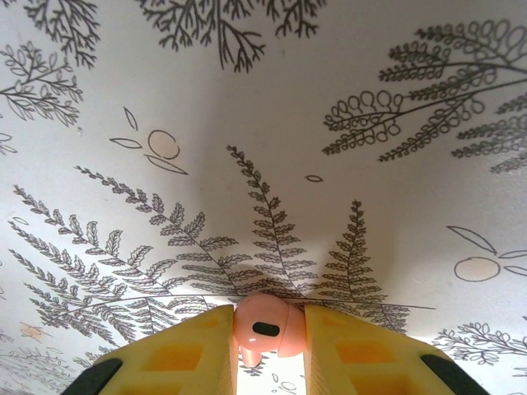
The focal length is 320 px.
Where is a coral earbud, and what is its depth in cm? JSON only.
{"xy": [268, 324], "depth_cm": 8.3}
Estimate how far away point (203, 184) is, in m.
0.074
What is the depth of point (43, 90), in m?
0.070
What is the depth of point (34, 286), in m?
0.130
